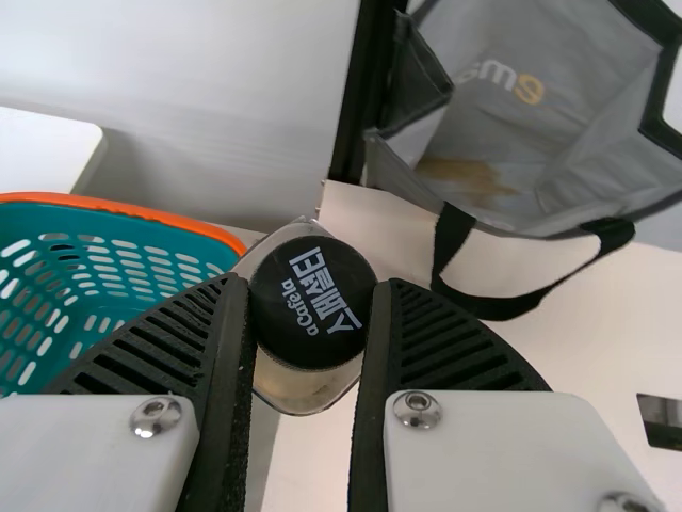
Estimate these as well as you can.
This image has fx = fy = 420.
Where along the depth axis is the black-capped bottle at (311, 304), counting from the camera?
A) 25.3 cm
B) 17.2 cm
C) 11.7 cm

C)

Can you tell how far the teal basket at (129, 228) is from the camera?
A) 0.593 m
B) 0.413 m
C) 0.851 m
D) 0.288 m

B)

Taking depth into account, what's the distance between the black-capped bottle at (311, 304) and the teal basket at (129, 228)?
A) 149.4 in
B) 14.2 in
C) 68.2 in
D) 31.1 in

B)

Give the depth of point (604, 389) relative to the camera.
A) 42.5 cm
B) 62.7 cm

A)

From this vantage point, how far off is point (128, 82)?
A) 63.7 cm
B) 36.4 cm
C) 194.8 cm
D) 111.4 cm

A)

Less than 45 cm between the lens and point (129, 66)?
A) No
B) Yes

A)

